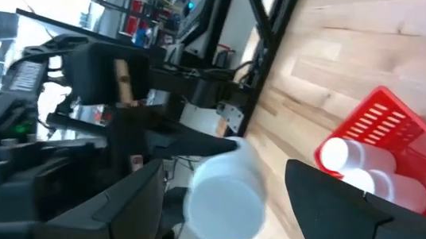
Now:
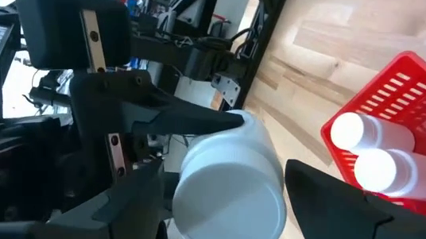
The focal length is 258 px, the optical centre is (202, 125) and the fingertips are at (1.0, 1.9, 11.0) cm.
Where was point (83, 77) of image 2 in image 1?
[116, 111]
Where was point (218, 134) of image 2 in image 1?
[219, 155]
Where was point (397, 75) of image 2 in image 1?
[375, 106]
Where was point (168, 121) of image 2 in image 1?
[181, 146]
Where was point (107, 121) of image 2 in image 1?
[134, 145]
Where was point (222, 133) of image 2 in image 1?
[223, 154]
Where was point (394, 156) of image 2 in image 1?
[374, 177]
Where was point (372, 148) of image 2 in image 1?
[356, 169]
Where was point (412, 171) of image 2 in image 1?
[389, 190]
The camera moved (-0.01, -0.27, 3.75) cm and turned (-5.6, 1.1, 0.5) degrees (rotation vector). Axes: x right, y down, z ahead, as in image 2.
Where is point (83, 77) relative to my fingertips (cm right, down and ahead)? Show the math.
Same point in image 1: (116, 111)
Lens distortion: small
Corrected for the turn = (116, 111) rotated by (5.6, -1.1, -0.5) degrees = (109, 86)
Disparity in x = 109 - 83 = 26 px
Pixels from centre = 109 - 202 = -93 px
Depth = (focal length * move right - pixels from centre * move ahead) / disparity = (258 * (-0.01) - (-93) * 3.75) / 26 = (-2.58 - (-348.75)) / 26 = 346.17 / 26 = 13.3 cm
Right of the camera = (x - centre x) * depth / focal length = (83 - 202) * 13.3 / 258 = -6.1 cm
Down from the camera = (y - centre y) * depth / focal length = (77 - 125) * 13.3 / 258 = -2.5 cm
From the fingertips = (right, down, depth) - fingertips = (-6.1, -2.5, 13.3) - (1.0, 1.9, 11.0) = (-7.1, -4.4, 2.3) cm
Between the fingers? no
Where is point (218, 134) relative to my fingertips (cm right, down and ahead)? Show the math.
Same point in image 1: (219, 155)
Lens distortion: small
Corrected for the turn = (219, 155) rotated by (5.6, -1.1, -0.5) degrees = (214, 130)
Disparity in x = 214 - 218 = -4 px, too small to triangulate
Depth ~ 10.5 cm
Right of the camera = (x - centre x) * depth / focal length = (218 - 202) * 10.5 / 258 = 0.7 cm
Down from the camera = (y - centre y) * depth / focal length = (134 - 125) * 10.5 / 258 = 0.4 cm
From the fingertips = (right, down, depth) - fingertips = (0.7, 0.4, 10.5) - (1.0, 1.9, 11.0) = (-0.3, -1.5, -0.5) cm
Between the fingers? maybe
